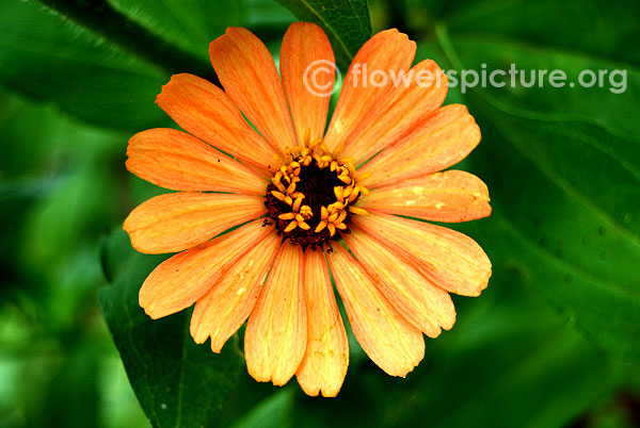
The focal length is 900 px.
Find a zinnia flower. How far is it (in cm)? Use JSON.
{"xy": [309, 208], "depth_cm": 15.2}
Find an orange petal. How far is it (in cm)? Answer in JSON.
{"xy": [322, 333], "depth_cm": 14.1}
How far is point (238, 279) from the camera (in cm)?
14.1
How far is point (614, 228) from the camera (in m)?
0.17
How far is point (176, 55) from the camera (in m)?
0.16
